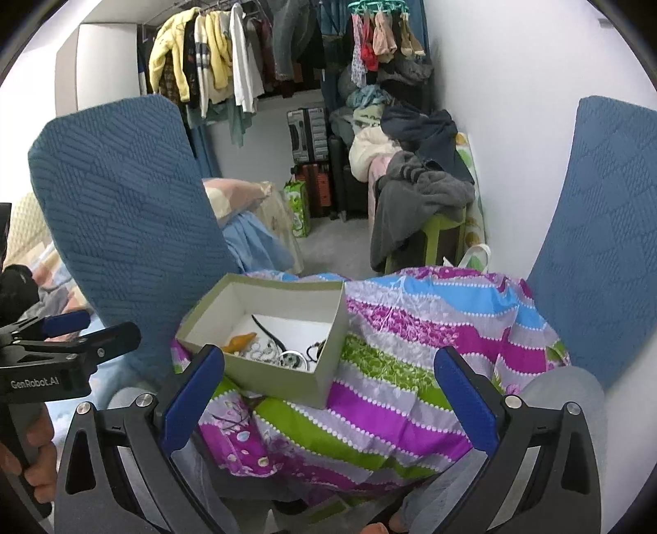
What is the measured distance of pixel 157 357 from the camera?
1.119ft

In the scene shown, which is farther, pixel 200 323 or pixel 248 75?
pixel 248 75

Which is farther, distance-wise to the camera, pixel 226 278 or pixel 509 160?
pixel 509 160

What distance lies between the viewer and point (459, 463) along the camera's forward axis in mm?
260

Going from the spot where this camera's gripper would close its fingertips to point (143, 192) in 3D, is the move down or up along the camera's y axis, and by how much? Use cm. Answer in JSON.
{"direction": "up", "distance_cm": 17.2}

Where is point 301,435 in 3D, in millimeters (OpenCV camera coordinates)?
(-36, 230, 306)

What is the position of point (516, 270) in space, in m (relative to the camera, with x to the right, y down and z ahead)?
(0.608, -0.013, 0.640)

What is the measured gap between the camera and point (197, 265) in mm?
467

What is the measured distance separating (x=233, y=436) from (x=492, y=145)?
1.103 metres

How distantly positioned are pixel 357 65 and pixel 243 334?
4.316 ft

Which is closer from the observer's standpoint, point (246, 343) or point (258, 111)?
point (246, 343)

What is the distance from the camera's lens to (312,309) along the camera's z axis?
0.461 m

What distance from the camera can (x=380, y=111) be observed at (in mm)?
1282

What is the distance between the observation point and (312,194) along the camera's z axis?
1781mm

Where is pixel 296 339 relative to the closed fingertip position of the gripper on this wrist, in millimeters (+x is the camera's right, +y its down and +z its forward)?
(-57, 85, 331)

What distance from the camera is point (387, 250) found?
102.3 cm

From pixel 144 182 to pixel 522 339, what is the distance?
2.445 ft

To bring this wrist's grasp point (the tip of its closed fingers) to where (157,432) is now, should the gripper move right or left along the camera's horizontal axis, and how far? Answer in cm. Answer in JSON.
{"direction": "left", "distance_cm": 5.4}

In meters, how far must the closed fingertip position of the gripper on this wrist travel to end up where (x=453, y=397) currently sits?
0.069

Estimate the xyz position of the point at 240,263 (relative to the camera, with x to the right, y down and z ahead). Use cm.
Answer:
(-21.7, -2.6, 61.4)

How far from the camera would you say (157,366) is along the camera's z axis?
335 mm

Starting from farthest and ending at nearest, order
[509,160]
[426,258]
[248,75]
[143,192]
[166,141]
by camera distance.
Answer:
[248,75], [426,258], [509,160], [166,141], [143,192]

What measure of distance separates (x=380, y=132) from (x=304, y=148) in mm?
625

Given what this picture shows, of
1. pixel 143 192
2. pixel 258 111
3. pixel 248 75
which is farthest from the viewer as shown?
pixel 258 111

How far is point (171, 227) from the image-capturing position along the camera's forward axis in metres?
0.401

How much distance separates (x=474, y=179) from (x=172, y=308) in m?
1.139

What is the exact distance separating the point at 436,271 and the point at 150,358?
0.629 metres
